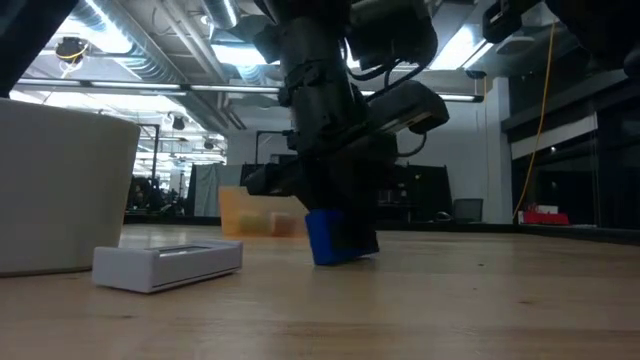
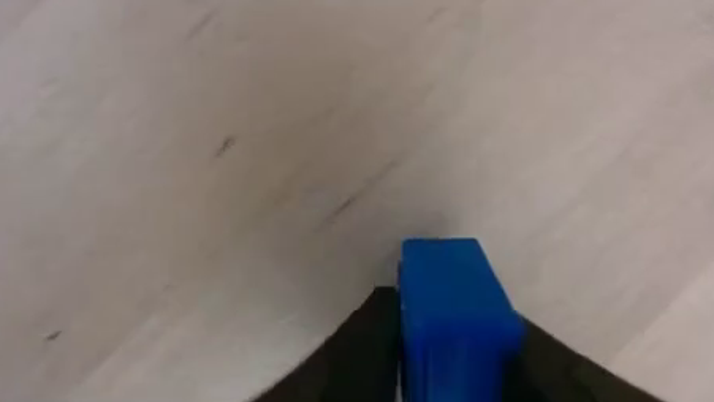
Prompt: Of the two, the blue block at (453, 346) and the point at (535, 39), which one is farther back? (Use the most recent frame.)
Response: point at (535, 39)

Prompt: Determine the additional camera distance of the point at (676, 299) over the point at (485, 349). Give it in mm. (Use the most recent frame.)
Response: 53

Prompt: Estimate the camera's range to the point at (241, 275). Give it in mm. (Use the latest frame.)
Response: 95

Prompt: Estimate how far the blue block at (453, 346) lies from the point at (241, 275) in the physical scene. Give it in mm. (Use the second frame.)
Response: 42

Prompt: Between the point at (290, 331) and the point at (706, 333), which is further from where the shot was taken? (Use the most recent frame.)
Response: point at (706, 333)

